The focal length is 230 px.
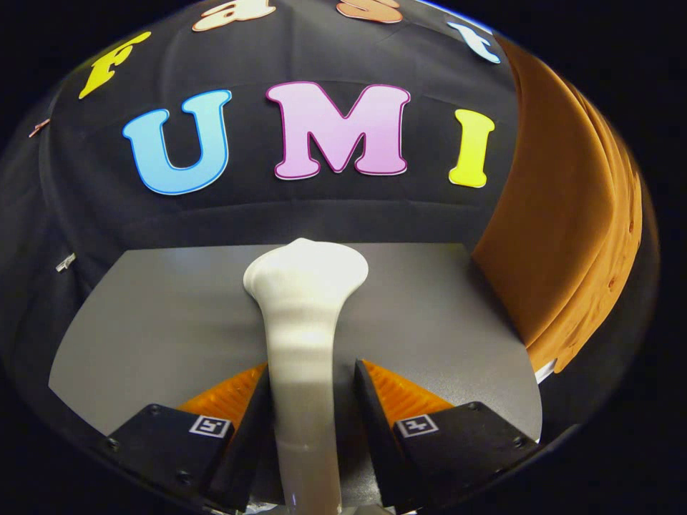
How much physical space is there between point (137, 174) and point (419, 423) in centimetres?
80.6

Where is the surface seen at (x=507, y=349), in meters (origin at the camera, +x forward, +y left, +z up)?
(0.164, -0.159, -0.095)

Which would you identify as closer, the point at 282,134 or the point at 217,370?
the point at 217,370

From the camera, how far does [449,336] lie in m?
0.184

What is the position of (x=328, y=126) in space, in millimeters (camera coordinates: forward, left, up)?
(501, 27, 379)

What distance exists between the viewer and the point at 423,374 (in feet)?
0.511

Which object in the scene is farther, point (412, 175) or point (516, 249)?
point (412, 175)

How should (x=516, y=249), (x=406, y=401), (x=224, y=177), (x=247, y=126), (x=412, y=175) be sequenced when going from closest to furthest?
(x=406, y=401) → (x=516, y=249) → (x=247, y=126) → (x=224, y=177) → (x=412, y=175)

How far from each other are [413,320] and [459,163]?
0.642 metres

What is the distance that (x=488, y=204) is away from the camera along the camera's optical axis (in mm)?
727

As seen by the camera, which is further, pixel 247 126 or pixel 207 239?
pixel 207 239

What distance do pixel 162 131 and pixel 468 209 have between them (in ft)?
3.248

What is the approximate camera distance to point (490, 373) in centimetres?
14.7

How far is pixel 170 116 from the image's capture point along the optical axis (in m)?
0.369

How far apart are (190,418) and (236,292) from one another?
0.612 feet

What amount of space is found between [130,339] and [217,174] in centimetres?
53.0

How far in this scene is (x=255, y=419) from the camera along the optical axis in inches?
2.79

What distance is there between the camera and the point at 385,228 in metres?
0.730

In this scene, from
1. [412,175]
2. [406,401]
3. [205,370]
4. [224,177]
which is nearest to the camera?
[406,401]

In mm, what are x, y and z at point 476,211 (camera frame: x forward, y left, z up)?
(737, -484, 193)

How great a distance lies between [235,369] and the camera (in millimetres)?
158

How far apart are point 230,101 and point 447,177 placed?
25.86 inches

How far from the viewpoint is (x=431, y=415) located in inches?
2.54
